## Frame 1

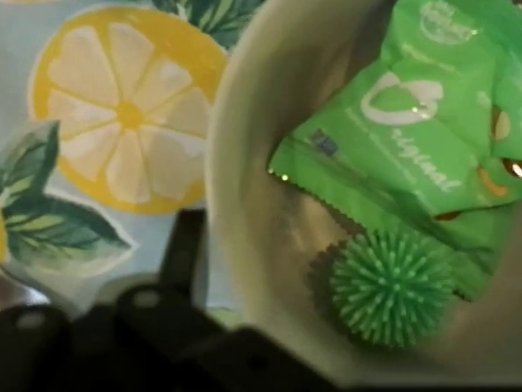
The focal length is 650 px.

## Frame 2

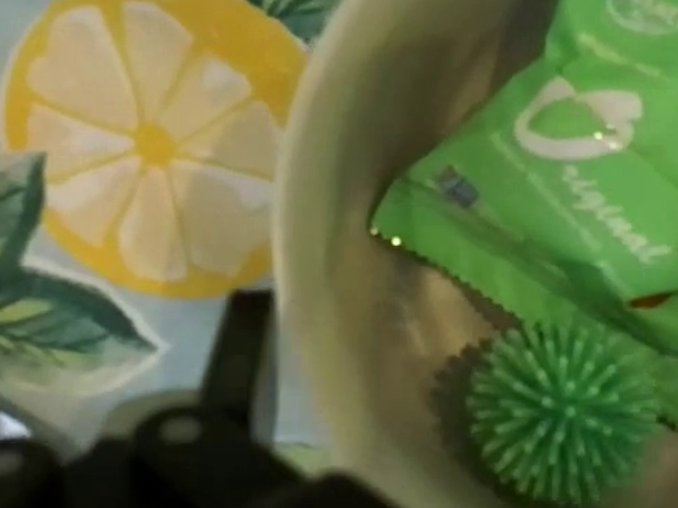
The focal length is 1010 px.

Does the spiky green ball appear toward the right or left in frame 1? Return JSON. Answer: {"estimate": "right"}
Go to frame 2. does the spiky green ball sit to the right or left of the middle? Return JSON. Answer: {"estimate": "right"}
